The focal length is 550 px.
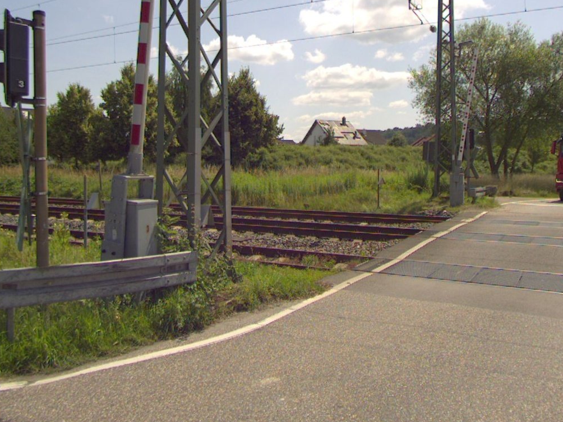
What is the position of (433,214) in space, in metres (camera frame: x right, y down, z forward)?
(4.88, 0.09, 18.32)

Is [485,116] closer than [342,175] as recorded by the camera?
No

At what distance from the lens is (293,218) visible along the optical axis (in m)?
17.9

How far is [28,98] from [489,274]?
22.7 ft

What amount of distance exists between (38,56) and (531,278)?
724cm

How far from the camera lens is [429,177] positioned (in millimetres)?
24618

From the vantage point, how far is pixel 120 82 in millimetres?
40242

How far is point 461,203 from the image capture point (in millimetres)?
20035

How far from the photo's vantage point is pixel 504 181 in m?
36.1

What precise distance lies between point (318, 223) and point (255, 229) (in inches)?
76.1

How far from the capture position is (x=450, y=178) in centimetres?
2074

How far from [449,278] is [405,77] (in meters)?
40.3

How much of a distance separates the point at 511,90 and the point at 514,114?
1.88 metres

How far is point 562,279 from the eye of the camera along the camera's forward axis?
8425mm

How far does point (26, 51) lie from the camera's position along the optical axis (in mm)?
4694

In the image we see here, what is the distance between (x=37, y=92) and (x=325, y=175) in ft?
65.1

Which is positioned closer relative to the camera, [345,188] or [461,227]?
[461,227]

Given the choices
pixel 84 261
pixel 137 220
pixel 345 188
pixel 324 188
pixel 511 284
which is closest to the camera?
pixel 137 220

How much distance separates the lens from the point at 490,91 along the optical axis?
4409cm

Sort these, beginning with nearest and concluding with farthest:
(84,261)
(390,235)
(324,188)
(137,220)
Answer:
(137,220) → (84,261) → (390,235) → (324,188)

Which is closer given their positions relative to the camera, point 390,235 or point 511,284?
point 511,284

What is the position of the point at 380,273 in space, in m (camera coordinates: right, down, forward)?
(1.47, 0.88, 8.53)

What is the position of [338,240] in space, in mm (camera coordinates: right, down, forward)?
(1227, 595, 12186)
